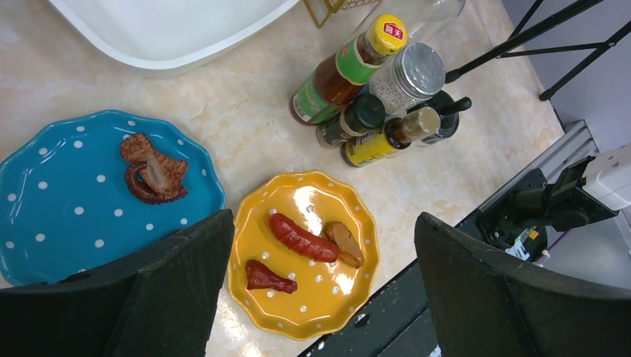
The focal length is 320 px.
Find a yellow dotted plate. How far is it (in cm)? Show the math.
Position in the image: (315, 298)
Opposite edges: (279, 333), (326, 175)
Size in pixels = √((326 − 279)² + (333 − 175)²) = 165 px
True size ≈ 19.2 cm
Distance from the camera = focal length × true size ÷ size in pixels = 320 × 19.2 ÷ 165 = 37.2 cm
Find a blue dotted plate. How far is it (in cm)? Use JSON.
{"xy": [68, 209], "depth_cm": 30.5}
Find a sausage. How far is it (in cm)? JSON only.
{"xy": [301, 238], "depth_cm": 36.5}
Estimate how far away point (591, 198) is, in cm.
41.5
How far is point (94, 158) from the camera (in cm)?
32.0
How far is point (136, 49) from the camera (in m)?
0.357
